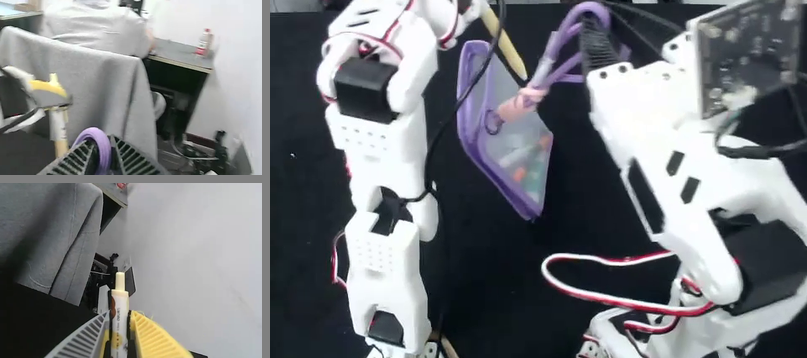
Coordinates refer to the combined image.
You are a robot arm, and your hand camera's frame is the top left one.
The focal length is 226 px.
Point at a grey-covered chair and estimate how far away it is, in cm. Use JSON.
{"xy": [87, 85], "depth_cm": 68.4}
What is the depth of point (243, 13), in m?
1.47
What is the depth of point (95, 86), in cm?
68.9
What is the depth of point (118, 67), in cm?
66.3
